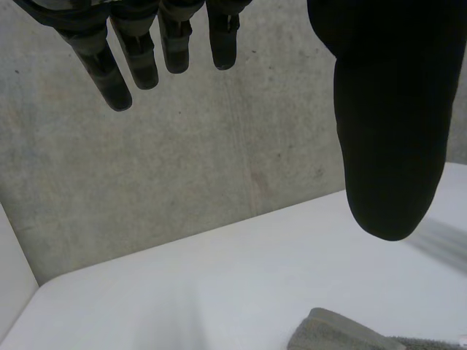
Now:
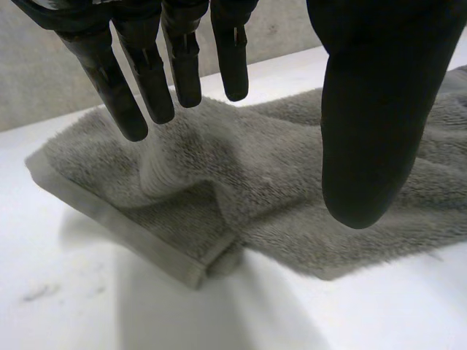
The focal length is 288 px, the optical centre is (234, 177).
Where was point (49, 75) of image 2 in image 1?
[120, 222]
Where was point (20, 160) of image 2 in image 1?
[89, 315]
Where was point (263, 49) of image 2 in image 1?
[310, 189]
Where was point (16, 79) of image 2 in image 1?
[93, 227]
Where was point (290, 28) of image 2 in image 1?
[335, 170]
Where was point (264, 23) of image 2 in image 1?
[311, 168]
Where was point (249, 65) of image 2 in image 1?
[297, 205]
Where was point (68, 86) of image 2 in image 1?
[135, 230]
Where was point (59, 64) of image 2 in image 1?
[130, 212]
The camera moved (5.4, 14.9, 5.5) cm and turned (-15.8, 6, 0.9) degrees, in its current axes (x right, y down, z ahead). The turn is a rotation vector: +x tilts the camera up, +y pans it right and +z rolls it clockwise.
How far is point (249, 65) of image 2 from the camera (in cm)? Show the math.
In image 1: (297, 205)
Lens distortion: small
Corrected for the turn = (297, 205) rotated by (15.8, -6, -0.9) degrees = (266, 124)
Shift in y = 124 − 65 = 59 px
Pixels from centre = 124 − 177 = -53 px
Depth = (focal length × move down − pixels from centre × move ahead) / shift = (288 × 14.9 − (-53) × 5.5) / 59 = (4291.2 − (-291.5)) / 59 = 4582.7 / 59 = 77.7 cm
